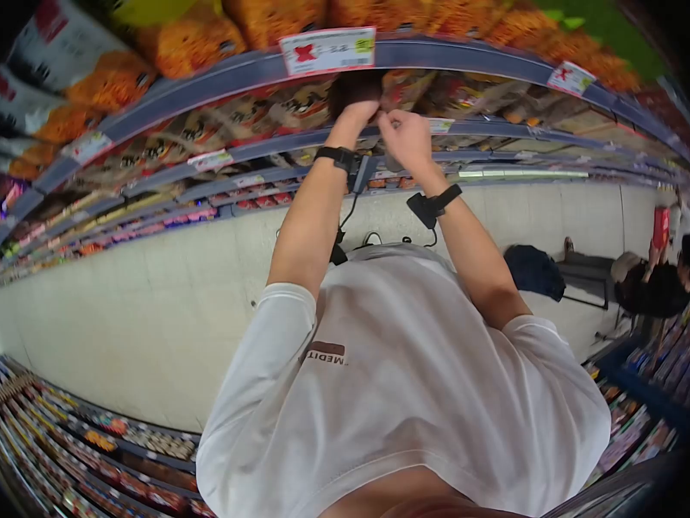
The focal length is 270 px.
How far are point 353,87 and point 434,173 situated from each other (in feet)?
0.69

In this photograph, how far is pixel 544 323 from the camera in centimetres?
28.1

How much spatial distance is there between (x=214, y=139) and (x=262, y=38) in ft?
0.97

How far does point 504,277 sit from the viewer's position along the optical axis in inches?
14.74

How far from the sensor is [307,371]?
24.2 cm

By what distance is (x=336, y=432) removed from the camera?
0.19m

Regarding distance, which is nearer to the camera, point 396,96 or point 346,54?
point 346,54

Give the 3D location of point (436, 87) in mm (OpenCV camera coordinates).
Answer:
(178, -323, 405)

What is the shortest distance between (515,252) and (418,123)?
4.545 ft

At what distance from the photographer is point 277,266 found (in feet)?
1.12

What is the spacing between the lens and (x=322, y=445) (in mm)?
177

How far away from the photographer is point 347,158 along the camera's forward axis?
39.4 centimetres

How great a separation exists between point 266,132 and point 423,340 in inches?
18.80

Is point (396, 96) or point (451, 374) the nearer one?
point (451, 374)

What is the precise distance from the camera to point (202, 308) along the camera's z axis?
1588 millimetres

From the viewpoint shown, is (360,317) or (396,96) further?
(396,96)

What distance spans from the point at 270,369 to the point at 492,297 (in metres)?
0.34

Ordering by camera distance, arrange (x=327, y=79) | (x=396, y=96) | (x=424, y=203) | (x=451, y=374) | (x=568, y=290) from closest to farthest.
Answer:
(x=451, y=374), (x=327, y=79), (x=396, y=96), (x=424, y=203), (x=568, y=290)

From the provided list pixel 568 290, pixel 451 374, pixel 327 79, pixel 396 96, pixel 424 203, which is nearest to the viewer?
pixel 451 374

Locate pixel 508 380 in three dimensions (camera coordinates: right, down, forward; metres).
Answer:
(0.159, 0.116, 0.200)

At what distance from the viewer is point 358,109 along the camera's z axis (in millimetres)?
396

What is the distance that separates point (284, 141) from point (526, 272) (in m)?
1.45

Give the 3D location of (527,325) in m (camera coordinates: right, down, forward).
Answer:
(0.244, 0.088, 0.284)
